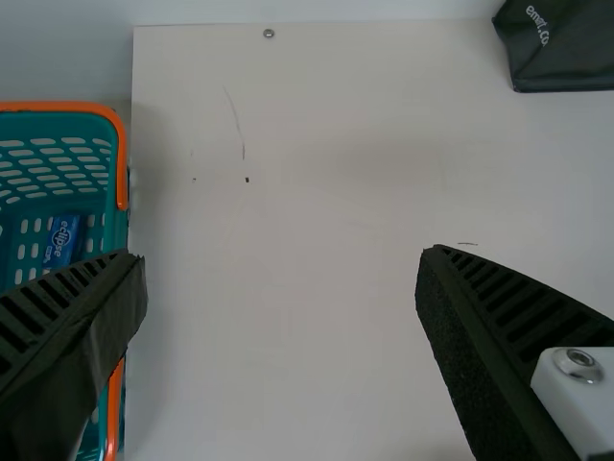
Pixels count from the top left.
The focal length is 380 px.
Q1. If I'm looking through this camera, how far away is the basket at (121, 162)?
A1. I'd estimate 34.7 cm.

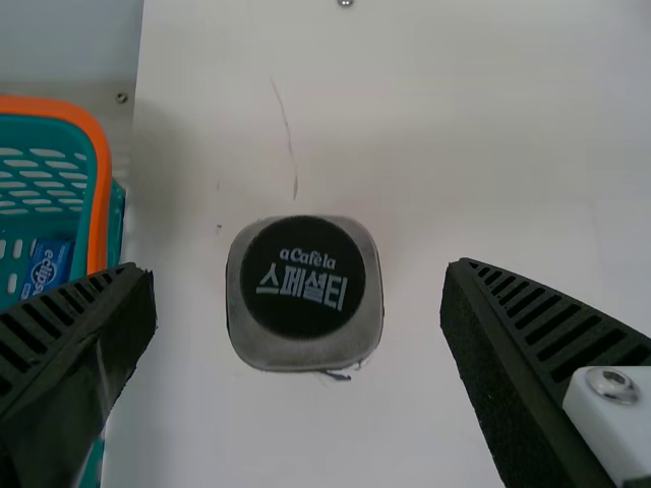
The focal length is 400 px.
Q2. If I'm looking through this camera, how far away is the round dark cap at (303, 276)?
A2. I'd estimate 12.0 cm.

